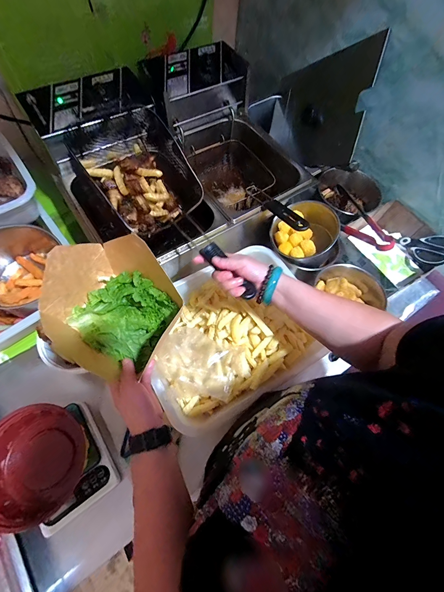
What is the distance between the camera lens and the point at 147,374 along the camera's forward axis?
44.1 cm

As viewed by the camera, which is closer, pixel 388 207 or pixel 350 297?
pixel 350 297

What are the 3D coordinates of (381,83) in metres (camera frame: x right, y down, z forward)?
(0.370, -0.494, 0.608)

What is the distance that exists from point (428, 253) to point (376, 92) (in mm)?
406

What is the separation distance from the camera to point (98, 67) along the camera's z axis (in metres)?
0.657

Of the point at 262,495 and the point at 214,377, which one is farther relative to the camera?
the point at 214,377

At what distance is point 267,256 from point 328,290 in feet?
0.539

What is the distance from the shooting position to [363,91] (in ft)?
2.079

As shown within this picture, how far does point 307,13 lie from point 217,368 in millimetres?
931

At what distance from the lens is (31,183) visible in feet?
1.918

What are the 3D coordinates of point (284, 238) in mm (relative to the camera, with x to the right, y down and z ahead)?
(153, -140, 641)

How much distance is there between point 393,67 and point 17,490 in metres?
1.114

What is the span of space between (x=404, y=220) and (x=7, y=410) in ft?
3.571

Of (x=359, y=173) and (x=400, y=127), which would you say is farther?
(x=359, y=173)

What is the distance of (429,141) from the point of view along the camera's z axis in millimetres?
613

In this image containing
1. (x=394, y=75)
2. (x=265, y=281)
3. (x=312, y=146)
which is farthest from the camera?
(x=312, y=146)

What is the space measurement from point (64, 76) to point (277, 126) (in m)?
0.631

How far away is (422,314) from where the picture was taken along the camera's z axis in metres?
0.781

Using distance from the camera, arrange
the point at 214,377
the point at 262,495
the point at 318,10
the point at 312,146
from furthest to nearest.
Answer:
the point at 312,146, the point at 318,10, the point at 214,377, the point at 262,495

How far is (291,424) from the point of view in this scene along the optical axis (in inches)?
10.04

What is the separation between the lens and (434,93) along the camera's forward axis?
1.849 feet

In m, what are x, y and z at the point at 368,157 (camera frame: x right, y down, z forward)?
(0.405, -0.382, 0.725)

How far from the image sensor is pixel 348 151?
753 mm
